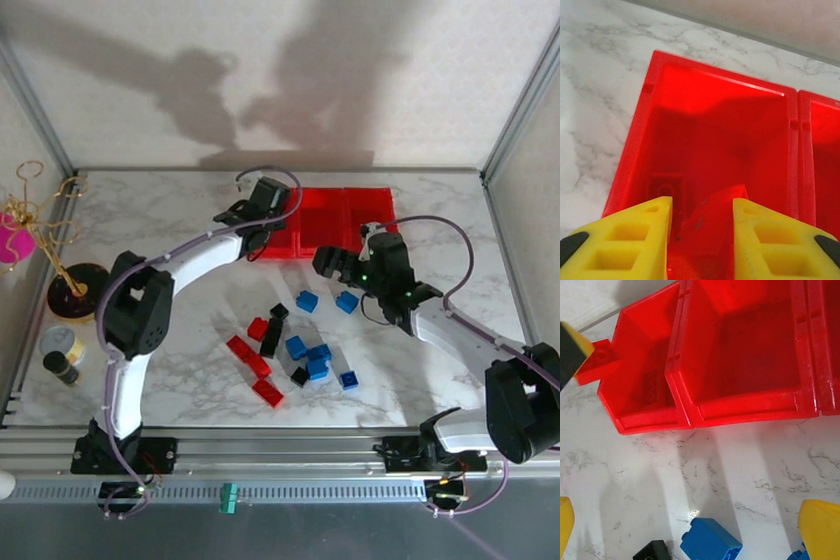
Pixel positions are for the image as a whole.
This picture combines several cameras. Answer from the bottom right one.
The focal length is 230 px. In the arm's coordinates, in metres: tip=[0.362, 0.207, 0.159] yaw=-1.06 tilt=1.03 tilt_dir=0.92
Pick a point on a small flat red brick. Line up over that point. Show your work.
Small flat red brick: pixel (598, 359)
Where the gripper would land: (777, 527)
Error right in the picture ≈ -0.101 m
Error up in the picture ≈ 0.137 m
Picture right, in the arm's axes = (cos(yaw), sin(yaw)) = (cos(-1.06), sin(-1.06)) = (0.489, -0.872)
Picture up, in the arm's axes = (-sin(yaw), cos(yaw)) = (0.872, 0.489)
Move = error right · picture right + error up · picture up = -0.101 · (0.489, -0.872) + 0.137 · (0.872, 0.489) = (0.070, 0.155) m
New position = tip + move = (0.362, 0.207) + (0.070, 0.155) = (0.432, 0.362) m
Length of the move = √(0.070² + 0.155²) = 0.170 m
Lined up to begin with (within 0.02 m)? 0.170 ≥ 0.02, so no
